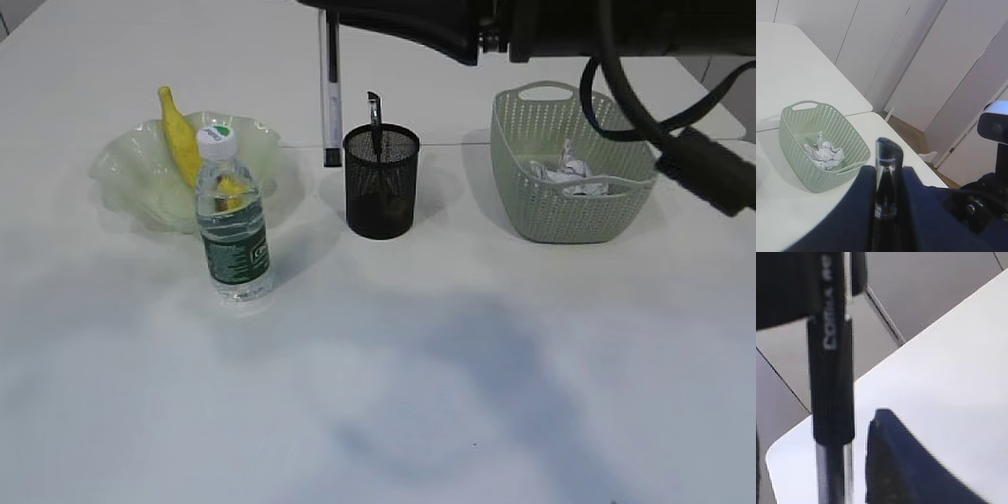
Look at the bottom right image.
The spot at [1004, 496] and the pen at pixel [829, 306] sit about 481mm from each other.
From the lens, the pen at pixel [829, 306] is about 89mm away.
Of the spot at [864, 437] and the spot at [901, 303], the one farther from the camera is the spot at [901, 303].
